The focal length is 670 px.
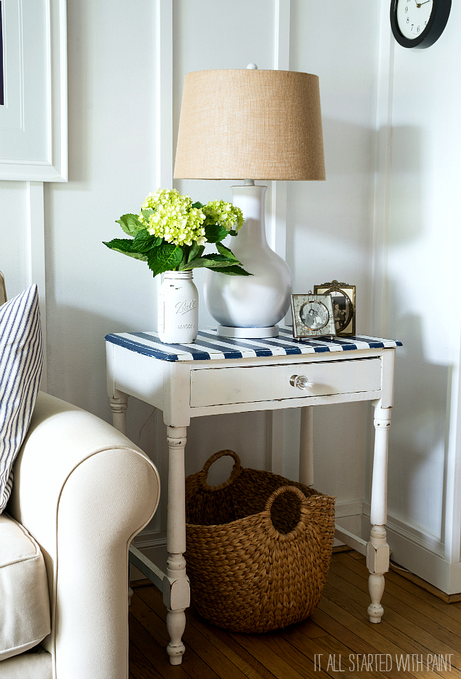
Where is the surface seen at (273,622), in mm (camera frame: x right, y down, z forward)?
(104, 689, 1638)

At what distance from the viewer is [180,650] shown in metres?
1.53

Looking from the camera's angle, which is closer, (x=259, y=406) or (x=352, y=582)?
(x=259, y=406)

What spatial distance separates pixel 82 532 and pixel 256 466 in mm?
1091

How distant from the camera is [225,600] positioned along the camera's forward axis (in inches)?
63.6

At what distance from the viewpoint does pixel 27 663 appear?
3.54ft

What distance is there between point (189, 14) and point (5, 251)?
2.72ft

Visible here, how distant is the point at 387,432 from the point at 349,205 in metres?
0.79

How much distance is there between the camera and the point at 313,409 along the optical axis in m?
2.17

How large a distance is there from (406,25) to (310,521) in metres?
1.45

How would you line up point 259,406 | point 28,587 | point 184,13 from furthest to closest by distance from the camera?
point 184,13 > point 259,406 > point 28,587

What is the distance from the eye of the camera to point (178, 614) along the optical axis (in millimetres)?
1521

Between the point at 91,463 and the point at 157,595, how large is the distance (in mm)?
958

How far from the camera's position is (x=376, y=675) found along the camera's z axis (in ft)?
4.96

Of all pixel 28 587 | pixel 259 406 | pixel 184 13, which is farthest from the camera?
pixel 184 13

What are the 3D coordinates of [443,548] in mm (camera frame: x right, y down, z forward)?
(607, 595, 1918)

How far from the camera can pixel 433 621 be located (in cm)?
175

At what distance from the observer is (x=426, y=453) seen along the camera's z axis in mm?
1994

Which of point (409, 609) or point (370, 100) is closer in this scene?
point (409, 609)

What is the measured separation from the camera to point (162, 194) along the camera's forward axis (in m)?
1.52

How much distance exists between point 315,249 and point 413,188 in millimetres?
344

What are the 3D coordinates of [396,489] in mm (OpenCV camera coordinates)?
(522, 470, 2111)

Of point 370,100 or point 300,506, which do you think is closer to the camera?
point 300,506
